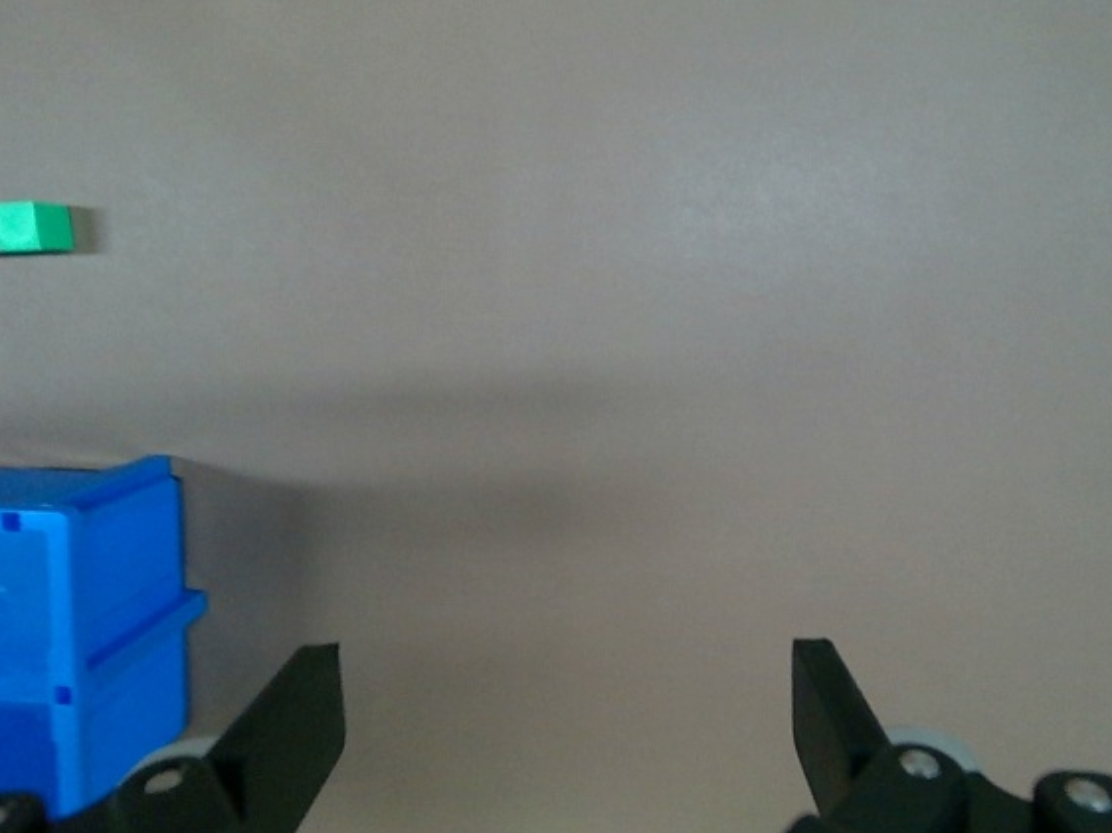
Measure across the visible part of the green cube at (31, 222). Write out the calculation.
Physical size ≈ 3.6 cm
Endpoints: (31, 202), (31, 252)
Apparent size = 252 - 202 = 50 px
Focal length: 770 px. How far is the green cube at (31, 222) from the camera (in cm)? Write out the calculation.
Depth = focal length · physical size / apparent size = 770 · 3.6 / 50 = 55.4 cm
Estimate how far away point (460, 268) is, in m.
0.592
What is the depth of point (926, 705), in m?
0.617
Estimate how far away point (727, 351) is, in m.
0.588
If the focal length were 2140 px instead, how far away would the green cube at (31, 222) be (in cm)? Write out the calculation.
Depth = focal length · physical size / apparent size = 2140 · 3.6 / 50 = 154.1 cm
